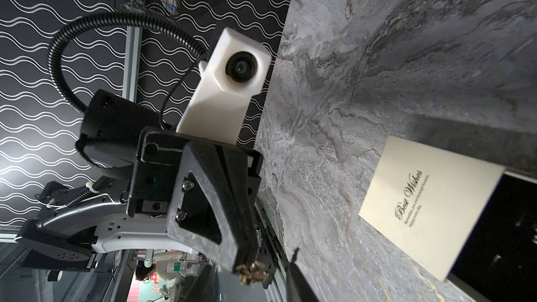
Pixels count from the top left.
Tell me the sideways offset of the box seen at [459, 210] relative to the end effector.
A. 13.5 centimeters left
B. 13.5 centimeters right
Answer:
B.
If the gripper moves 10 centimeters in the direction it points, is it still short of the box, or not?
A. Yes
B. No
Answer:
B.
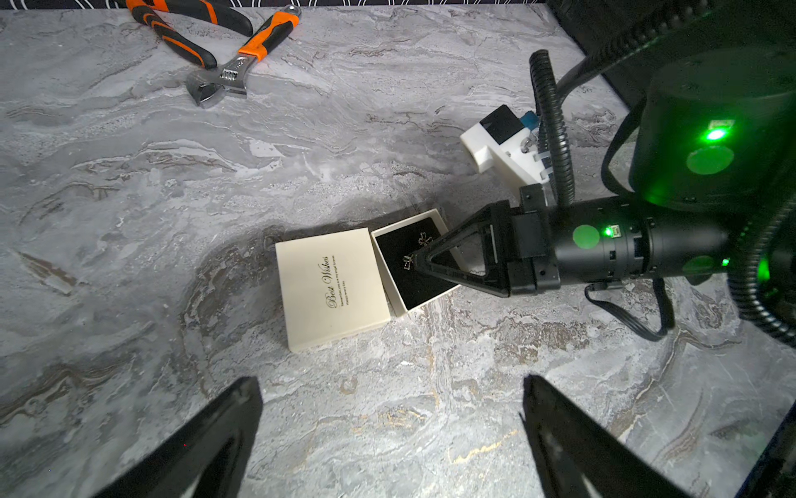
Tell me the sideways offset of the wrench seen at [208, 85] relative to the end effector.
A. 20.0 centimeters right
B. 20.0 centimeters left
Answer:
B.
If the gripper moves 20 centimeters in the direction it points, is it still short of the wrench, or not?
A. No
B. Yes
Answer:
B.
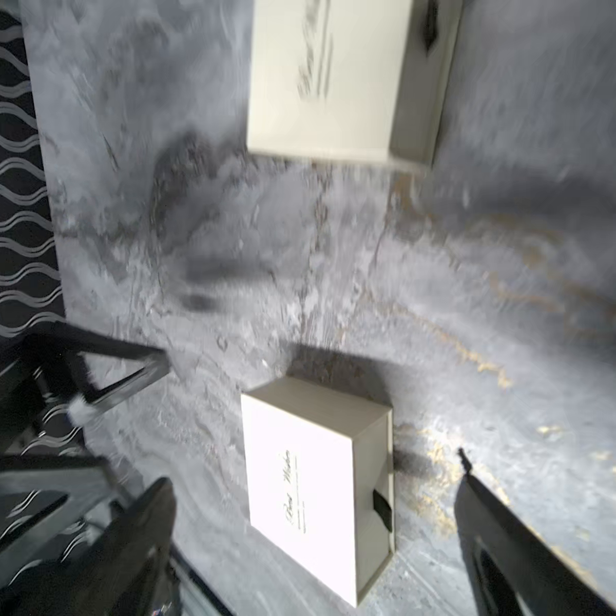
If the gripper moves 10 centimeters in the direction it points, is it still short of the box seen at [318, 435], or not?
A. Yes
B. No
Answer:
B.
